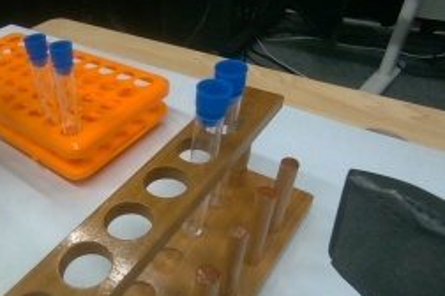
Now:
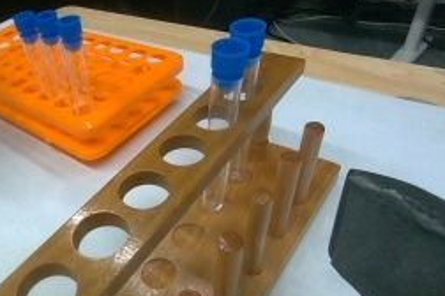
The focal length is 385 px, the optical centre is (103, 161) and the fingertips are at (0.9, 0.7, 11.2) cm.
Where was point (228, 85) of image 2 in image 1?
[211, 123]
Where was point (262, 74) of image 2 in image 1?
[243, 109]
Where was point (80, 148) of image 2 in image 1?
[66, 167]
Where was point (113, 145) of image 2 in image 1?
[100, 165]
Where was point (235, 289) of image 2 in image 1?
out of view
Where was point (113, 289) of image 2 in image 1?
out of view
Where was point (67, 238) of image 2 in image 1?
[53, 267]
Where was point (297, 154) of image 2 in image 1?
[273, 189]
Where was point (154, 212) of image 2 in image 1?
[137, 243]
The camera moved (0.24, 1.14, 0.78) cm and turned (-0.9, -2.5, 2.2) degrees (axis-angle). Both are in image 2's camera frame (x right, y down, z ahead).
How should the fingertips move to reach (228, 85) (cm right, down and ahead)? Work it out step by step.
Same point in image 1: (211, 123)
Lens distortion: small
Without the rotation = (211, 123) rotated by (0.9, 2.5, -2.2) degrees = (228, 112)
Shift in y = 112 - 85 = 27 px
Pixels from centre = 112 - 161 = -49 px
Depth = (focal length * move down - pixels from centre * move ahead) / shift = (385 * 1.14 - (-49) * 0.78) / 27 = (438.9 - (-38.22)) / 27 = 477.12 / 27 = 17.7 cm
Right of the camera = (x - centre x) * depth / focal length = (228 - 103) * 17.7 / 385 = 5.7 cm
Down from the camera = (y - centre y) * depth / focal length = (85 - 161) * 17.7 / 385 = -3.5 cm
From the fingertips = (right, down, depth) - fingertips = (5.7, -3.5, 17.7) - (0.9, 0.7, 11.2) = (4.8, -4.2, 6.5) cm
Between the fingers? no
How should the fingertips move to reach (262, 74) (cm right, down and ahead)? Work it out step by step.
Same point in image 1: (243, 109)
Lens distortion: small
Without the rotation = (243, 109) rotated by (0.9, 2.5, -2.2) degrees = (260, 96)
Shift in y = 96 - 74 = 22 px
Pixels from centre = 96 - 161 = -65 px
Depth = (focal length * move down - pixels from centre * move ahead) / shift = (385 * 1.14 - (-65) * 0.78) / 22 = (438.9 - (-50.7)) / 22 = 489.6 / 22 = 22.3 cm
Right of the camera = (x - centre x) * depth / focal length = (262 - 103) * 22.3 / 385 = 9.2 cm
Down from the camera = (y - centre y) * depth / focal length = (74 - 161) * 22.3 / 385 = -5.0 cm
From the fingertips = (right, down, depth) - fingertips = (9.2, -5.0, 22.3) - (0.9, 0.7, 11.2) = (8.3, -5.7, 11.1) cm
Between the fingers? no
